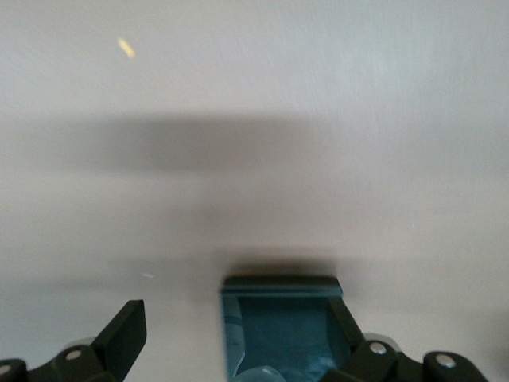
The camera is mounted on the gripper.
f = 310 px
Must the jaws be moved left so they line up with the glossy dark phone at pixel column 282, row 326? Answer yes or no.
No.

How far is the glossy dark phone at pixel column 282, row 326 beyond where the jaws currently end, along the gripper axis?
1.8 centimeters.

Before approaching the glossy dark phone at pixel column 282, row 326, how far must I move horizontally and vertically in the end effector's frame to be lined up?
Right: 2.7 centimeters, down: 2.3 centimeters.

